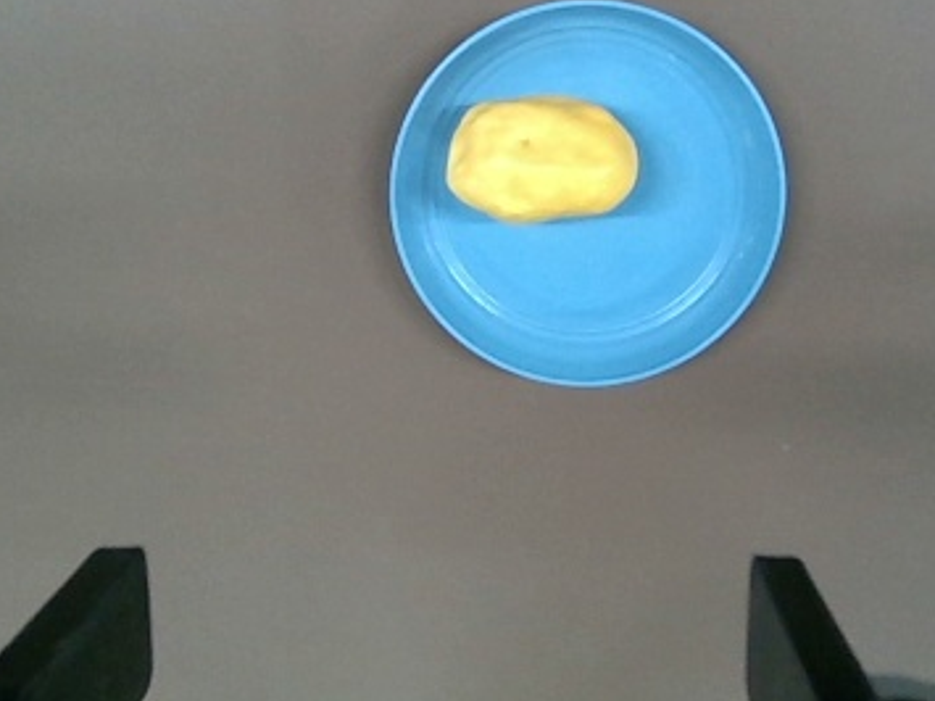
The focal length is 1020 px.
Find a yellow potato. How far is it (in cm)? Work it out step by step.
Pixel: (538, 159)
Endpoints: (449, 169), (635, 147)
Apparent size = √((635 - 449)² + (169 - 147)²) = 187 px
Real size ≈ 8.9 cm
Depth = focal length × real size / apparent size = 1020 × 8.9 / 187 = 48.5 cm
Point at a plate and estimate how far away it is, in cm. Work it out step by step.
Pixel: (609, 299)
Endpoints: (391, 192), (786, 192)
Apparent size = 786 - 391 = 395 px
Real size ≈ 20.0 cm
Depth = focal length × real size / apparent size = 1020 × 20.0 / 395 = 51.6 cm
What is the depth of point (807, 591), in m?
0.13
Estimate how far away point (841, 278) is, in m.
0.54
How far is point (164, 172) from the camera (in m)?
0.54
